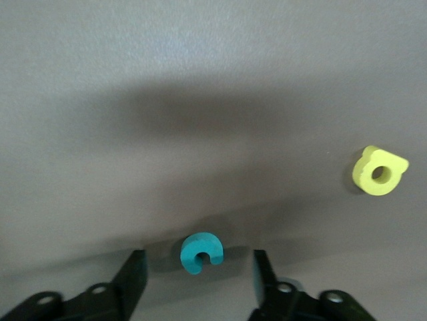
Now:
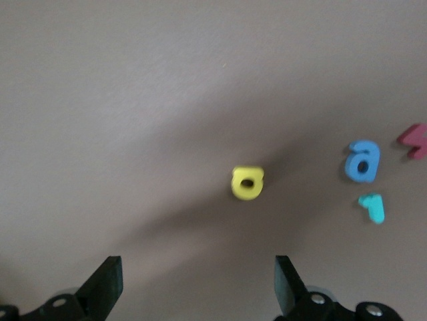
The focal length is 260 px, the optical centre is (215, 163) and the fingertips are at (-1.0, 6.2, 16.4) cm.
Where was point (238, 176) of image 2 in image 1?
[376, 159]
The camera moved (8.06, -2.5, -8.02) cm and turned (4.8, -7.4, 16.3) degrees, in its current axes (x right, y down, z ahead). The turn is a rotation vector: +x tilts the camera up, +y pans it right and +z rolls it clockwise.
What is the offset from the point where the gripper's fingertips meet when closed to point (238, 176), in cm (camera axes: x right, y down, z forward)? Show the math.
Match in image 1: (376, 159)
Lens distortion: small
Corrected for the turn = (376, 159) rotated by (-4.8, 7.4, -16.3) degrees = (420, 127)
Shift in x = 420 - 238 = 182 px
Pixels from centre = 420 - 215 = 205 px
Depth = (focal length × move right - pixels from centre × move ahead) / shift = (260 × 8.06 - 205 × (-8.02)) / 182 = (2095.6 - (-1644.1)) / 182 = 3739.7 / 182 = 20.5 cm
Right of the camera = (x - centre x) × depth / focal length = (238 - 215) × 20.5 / 260 = 1.8 cm
Down from the camera = (y - centre y) × depth / focal length = (176 - 163) × 20.5 / 260 = 1.0 cm
From the fingertips = (right, down, depth) - fingertips = (1.8, 1.0, 20.5) - (-1.0, 6.2, 16.4) = (2.8, -5.2, 4.1) cm
Between the fingers? no
